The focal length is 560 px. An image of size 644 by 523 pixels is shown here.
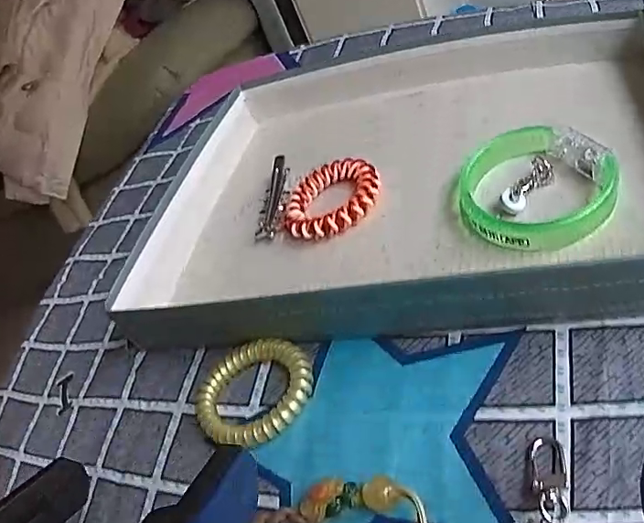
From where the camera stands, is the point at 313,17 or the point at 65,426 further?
the point at 313,17

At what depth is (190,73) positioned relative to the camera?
0.959 m

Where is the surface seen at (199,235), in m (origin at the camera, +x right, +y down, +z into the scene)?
(-0.078, -0.017, 0.350)

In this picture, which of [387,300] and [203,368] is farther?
[203,368]

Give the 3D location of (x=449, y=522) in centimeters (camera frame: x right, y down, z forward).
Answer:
(4.0, 8.7, 17.0)

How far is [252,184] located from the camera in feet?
1.191

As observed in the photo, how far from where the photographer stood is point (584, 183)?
24.6 centimetres

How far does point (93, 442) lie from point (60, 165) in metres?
0.873

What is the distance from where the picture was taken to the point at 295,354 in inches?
9.52

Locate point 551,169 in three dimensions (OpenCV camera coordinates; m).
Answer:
(0.108, -0.046, 0.253)

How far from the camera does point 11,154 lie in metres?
1.001

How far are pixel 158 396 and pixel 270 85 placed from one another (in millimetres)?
237

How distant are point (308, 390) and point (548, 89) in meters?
0.229

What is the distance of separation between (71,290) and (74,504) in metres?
0.250

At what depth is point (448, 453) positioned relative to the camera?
0.188 m

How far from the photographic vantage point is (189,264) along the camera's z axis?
334 millimetres

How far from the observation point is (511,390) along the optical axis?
194 mm

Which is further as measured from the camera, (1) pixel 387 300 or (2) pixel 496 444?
(1) pixel 387 300

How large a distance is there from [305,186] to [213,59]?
82.0cm

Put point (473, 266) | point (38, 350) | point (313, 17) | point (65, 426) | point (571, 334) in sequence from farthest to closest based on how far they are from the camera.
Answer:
1. point (313, 17)
2. point (38, 350)
3. point (65, 426)
4. point (473, 266)
5. point (571, 334)

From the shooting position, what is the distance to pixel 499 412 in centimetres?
19.0

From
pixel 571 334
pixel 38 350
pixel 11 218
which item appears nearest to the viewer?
pixel 571 334

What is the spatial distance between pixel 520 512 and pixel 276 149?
0.290 meters
